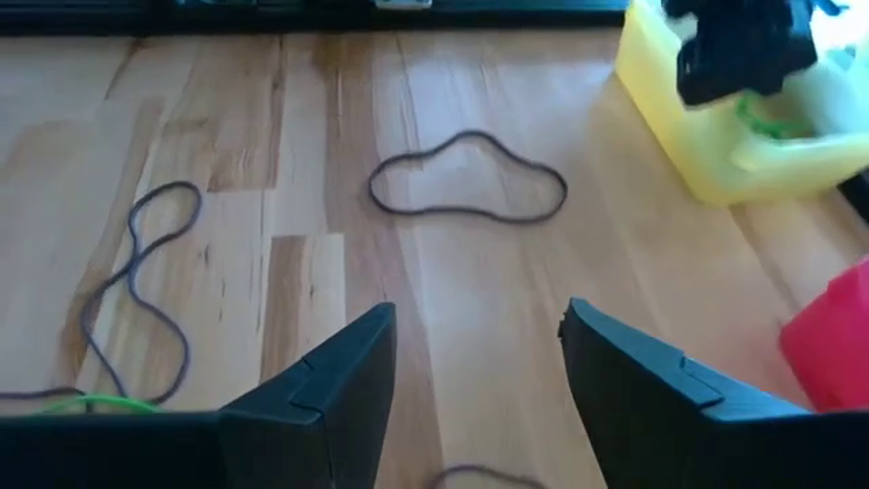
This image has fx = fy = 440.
Advance the TCP 80 millimeters along its approach direction: would it remain short of the yellow basket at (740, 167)? -> yes
What horizontal-and-vertical displacement aligns the gripper with the yellow basket? -> 169 millimeters to the right, 6 millimeters up
